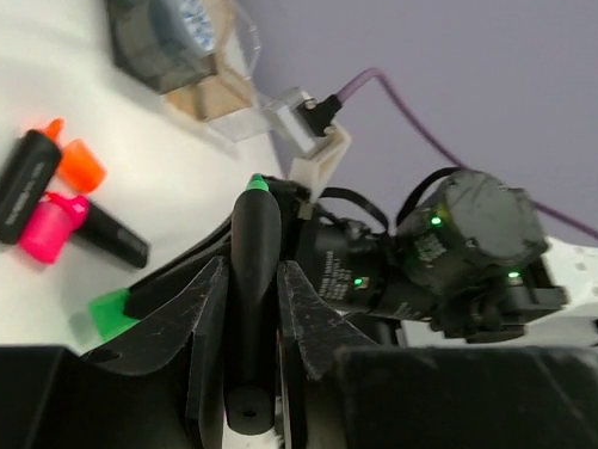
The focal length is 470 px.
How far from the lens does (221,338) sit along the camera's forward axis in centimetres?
10.5

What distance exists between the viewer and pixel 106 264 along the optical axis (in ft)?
1.065

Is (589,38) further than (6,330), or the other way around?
(589,38)

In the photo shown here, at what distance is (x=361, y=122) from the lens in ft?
2.606

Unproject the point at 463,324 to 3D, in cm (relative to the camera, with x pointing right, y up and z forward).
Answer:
(11.0, -6.7, 31.9)

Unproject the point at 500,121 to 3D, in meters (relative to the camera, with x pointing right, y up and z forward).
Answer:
(0.311, 0.160, 0.733)

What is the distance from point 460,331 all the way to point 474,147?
19.62 inches

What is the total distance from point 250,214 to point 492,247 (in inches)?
5.78

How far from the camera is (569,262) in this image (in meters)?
0.367

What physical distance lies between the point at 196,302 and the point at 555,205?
2.473ft

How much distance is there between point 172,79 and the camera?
0.444 m

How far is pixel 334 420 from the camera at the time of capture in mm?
34

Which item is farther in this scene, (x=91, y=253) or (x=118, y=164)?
(x=118, y=164)

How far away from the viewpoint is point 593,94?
0.693m

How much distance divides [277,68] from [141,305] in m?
0.630

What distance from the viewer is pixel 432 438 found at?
0.103 feet

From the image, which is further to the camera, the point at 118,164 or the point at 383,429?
the point at 118,164
